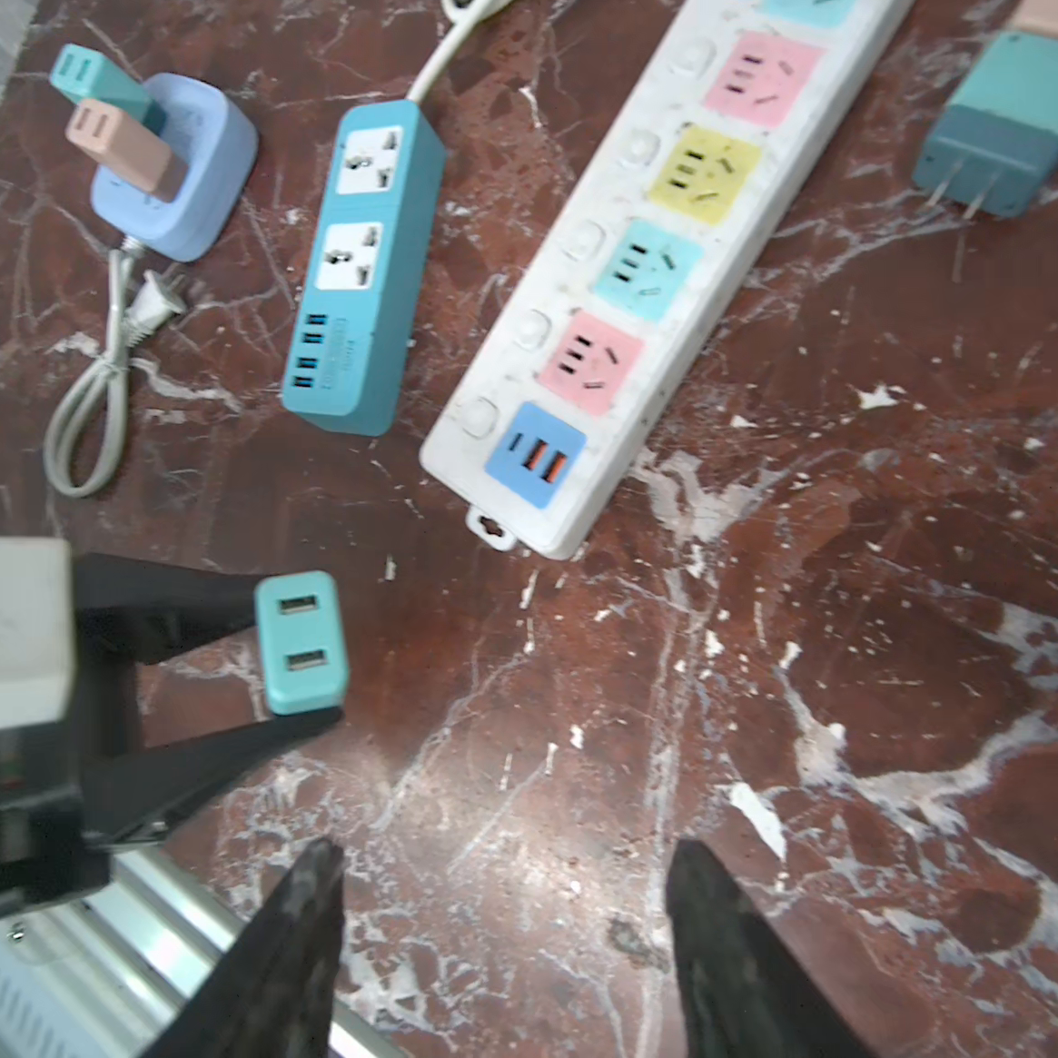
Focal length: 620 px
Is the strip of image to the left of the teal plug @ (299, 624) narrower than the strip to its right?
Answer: yes
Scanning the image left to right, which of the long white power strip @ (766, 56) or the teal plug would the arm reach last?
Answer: the long white power strip
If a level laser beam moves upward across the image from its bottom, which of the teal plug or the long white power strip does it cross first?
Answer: the teal plug
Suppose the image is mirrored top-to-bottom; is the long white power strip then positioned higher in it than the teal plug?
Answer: no
